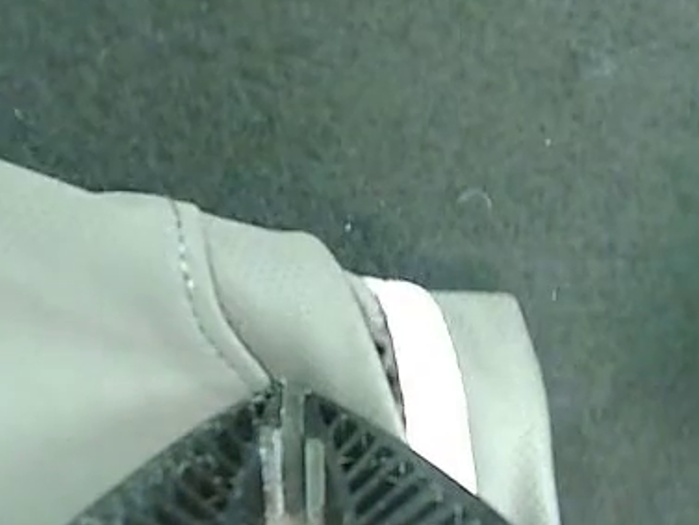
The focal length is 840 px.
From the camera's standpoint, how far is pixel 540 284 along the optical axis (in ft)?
0.482

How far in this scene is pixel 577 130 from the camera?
143 millimetres

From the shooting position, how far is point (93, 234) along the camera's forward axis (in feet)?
0.424

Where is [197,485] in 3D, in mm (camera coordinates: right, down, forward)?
(-19, 28, 106)

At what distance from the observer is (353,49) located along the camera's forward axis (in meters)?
0.138

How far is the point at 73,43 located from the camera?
0.136m

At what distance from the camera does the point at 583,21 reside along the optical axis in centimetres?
14.0

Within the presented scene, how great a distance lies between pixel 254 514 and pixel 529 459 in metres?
0.054

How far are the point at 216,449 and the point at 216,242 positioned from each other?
0.034 m

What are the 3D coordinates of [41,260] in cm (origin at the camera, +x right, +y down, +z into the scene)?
(-4.7, 0.0, 12.9)

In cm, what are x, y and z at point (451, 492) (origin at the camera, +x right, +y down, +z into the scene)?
(1.2, 2.8, 10.2)

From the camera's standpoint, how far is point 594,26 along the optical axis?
0.140 m

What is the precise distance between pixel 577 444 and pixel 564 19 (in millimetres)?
74

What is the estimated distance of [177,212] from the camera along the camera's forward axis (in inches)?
5.18

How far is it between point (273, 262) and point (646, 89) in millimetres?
68

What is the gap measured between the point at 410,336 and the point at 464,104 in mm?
40

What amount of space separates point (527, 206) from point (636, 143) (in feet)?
0.069

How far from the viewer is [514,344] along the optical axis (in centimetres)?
14.5
